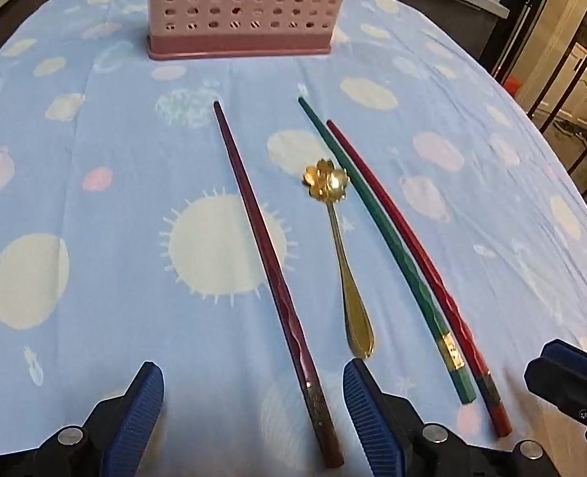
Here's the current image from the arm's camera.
Measured in 3D, the distance from the surface at [481, 297] to the surface at [222, 288] is 6 inches.
In camera coordinates, the surface at [222, 288] has a depth of 6 inches.
Looking at the surface at [481, 297] and the surface at [229, 104], the camera sits closer to the surface at [481, 297].
A string stretched from the surface at [323, 381] to the surface at [257, 227] would measure 3 inches.
Checking the surface at [323, 381] against the surface at [257, 227], the farther from the camera turns out to be the surface at [257, 227].
Measured point to point, the surface at [229, 104] and the surface at [491, 320] are 9 inches apart.
From the look of it, the surface at [491, 320] is 7 inches from the camera.
